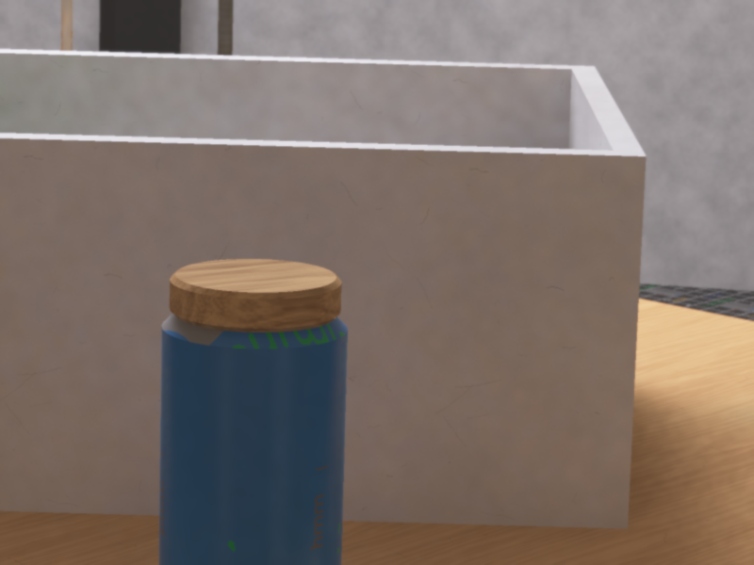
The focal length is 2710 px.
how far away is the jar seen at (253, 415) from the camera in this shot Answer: Roughly 0.992 meters from the viewpoint.
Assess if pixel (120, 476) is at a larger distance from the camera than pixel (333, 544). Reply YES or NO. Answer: YES
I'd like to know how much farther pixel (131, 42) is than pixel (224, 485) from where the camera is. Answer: Estimated 3.474 meters.
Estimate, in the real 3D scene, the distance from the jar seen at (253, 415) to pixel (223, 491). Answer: That's roughly 0.031 meters.
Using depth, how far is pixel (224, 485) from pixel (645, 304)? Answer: Close to 0.723 meters.
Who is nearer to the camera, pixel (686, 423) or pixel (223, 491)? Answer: Pretty sure it's pixel (223, 491).
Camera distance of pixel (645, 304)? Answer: I'd estimate 1.684 meters.
